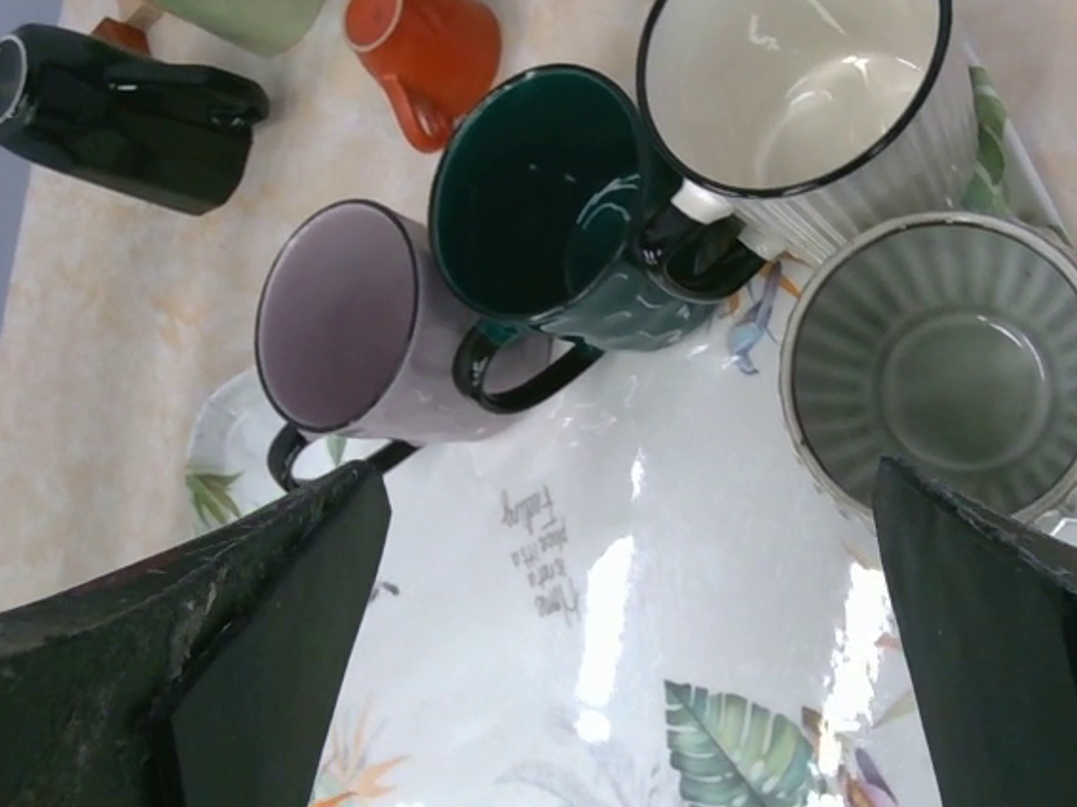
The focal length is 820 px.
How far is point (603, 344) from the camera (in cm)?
30.2
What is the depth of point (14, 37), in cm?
40.6
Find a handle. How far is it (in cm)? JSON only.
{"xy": [491, 338], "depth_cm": 28.6}
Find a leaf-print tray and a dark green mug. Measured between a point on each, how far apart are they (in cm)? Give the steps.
Leaf-print tray: at (629, 650), depth ~ 33.0 cm
Dark green mug: at (574, 257), depth ~ 34.3 cm
Difference across the image ~ 16.1 cm
Depth difference = 34.3 - 33.0 = 1.3 cm
Straight-line distance = sqrt(difference across the image**2 + depth difference**2) = sqrt(16.1**2 + 1.3**2) = 16.2 cm
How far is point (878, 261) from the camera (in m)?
0.240
